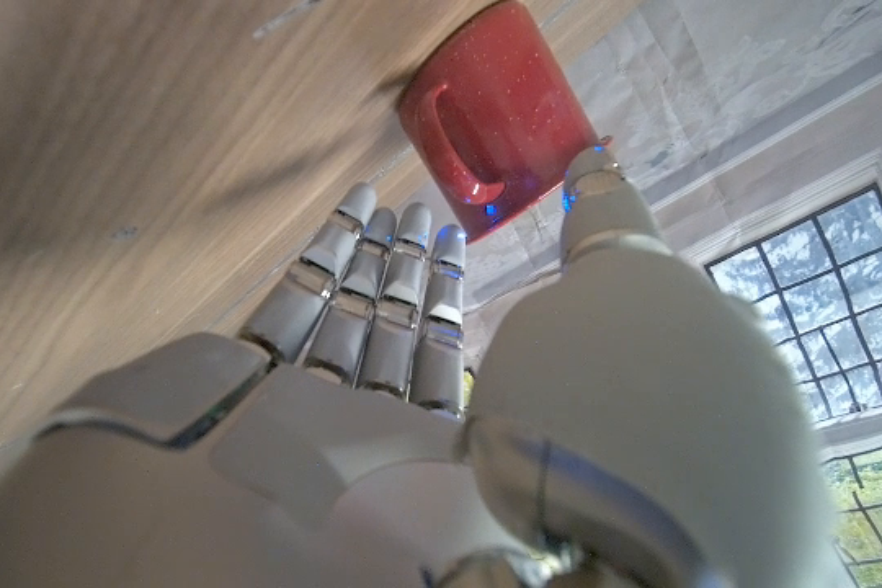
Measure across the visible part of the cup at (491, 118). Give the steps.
Real size: about 7.3 cm
Edges: (423, 158), (563, 77)
Size in the image = sqrt((563 - 423)^2 + (158 - 77)^2) = 162 px
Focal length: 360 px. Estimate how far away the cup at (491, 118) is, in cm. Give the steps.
Depth = focal length * real size / size in the image = 360 * 7.3 / 162 = 16.2 cm
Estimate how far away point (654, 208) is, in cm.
46.7
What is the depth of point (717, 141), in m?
0.43
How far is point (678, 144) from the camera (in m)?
0.44
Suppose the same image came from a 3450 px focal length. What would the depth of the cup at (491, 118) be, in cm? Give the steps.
Depth = focal length * real size / size in the image = 3450 * 7.3 / 162 = 155.5 cm
